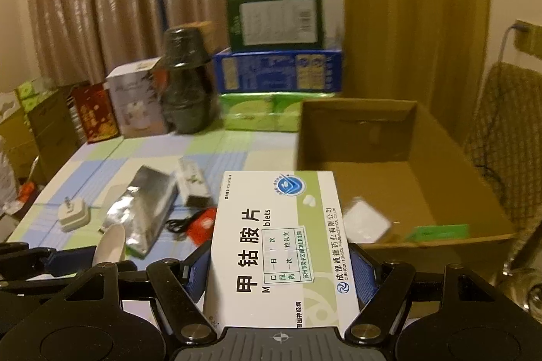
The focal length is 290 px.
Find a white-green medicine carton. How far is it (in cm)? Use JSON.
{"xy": [280, 255], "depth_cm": 12.4}
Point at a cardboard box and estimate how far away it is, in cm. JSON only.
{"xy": [273, 70], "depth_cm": 57.3}
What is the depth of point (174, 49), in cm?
54.3
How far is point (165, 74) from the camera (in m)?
0.615
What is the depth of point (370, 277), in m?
0.101
